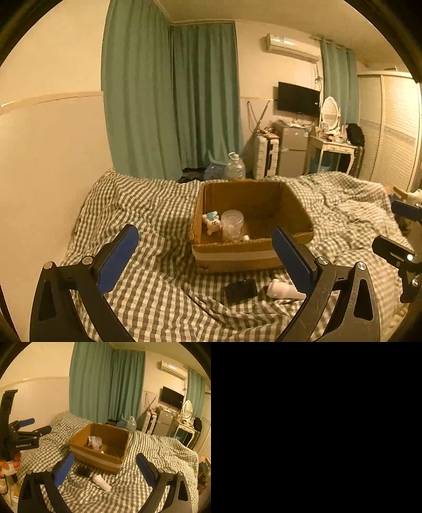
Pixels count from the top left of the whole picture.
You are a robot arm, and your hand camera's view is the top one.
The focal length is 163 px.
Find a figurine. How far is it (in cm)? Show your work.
Position in the image: (211, 222)
Endpoints: (208, 212), (216, 232)
Span in pixels = √((216 - 208)² + (232 - 212)²) = 22 px
Physical span ≈ 6.6 cm
Distance = focal length × physical span / span in pixels = 163 × 6.6 / 22 = 48.9 cm
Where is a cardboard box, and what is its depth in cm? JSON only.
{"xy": [237, 258], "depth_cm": 30.9}
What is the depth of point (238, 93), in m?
2.004
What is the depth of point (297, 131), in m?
1.801
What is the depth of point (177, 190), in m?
0.725
